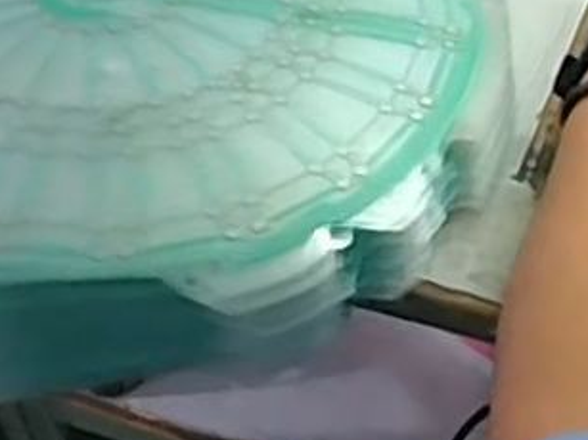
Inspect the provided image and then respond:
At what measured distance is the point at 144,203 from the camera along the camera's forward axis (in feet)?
1.481

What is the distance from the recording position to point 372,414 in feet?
2.247

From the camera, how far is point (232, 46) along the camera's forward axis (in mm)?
514

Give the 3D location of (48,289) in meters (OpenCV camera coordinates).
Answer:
(-0.090, 0.026, 0.429)

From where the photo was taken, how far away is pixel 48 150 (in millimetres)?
468

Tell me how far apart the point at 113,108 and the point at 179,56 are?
0.043 metres

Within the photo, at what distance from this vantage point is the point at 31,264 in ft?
1.408

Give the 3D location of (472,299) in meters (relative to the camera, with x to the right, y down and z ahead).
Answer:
(0.075, 0.033, 0.491)

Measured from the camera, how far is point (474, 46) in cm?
52.6

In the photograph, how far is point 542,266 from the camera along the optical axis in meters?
0.444

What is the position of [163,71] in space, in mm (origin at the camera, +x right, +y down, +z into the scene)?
(-56, -64, 501)

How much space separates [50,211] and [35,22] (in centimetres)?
11.6

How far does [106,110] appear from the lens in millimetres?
483

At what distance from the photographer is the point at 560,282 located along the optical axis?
1.433 feet

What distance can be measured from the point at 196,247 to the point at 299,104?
0.299ft
